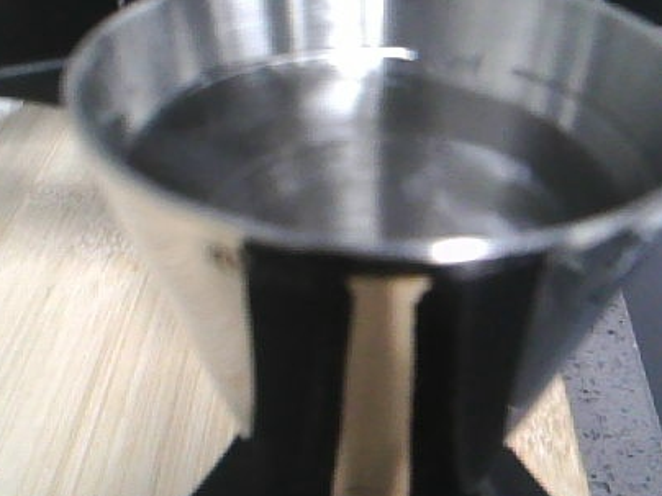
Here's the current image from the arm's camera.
How long would a straight line from the surface at x=113, y=100 to the surface at x=112, y=239 be in inches? Answer: 6.6
How long would a straight line from the surface at x=420, y=159 to the surface at x=331, y=424 be in inches? Answer: 1.7
How long would a straight line from the surface at x=575, y=462 to the surface at x=163, y=454 be in inches? Answer: 3.8
How far back from the lens is the surface at x=163, y=454 in inches? Answer: 7.5
Estimate how far from the lens the surface at x=420, y=159 is. Give it in inches. Answer: 4.0
Give me the depth of the surface at x=331, y=424. Give it in inches. Answer: 2.8
depth from camera for the surface at x=112, y=239
Give it in inches. Answer: 9.6
